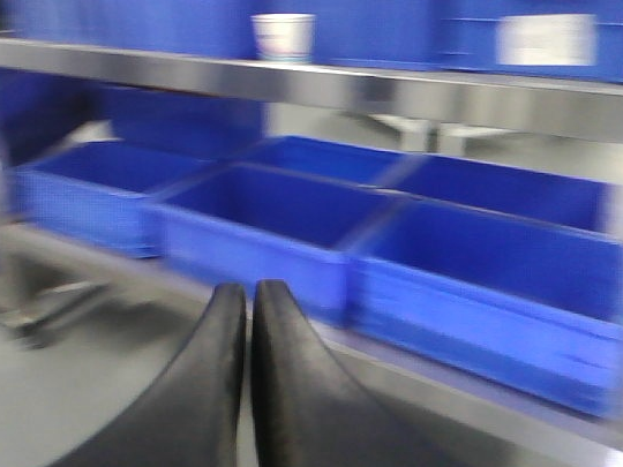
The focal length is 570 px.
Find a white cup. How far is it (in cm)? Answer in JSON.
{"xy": [284, 36], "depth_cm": 94.5}
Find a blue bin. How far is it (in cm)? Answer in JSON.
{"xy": [515, 301], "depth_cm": 89.0}
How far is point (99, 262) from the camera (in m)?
1.33
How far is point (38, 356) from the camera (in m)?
1.61
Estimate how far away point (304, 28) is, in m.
0.96
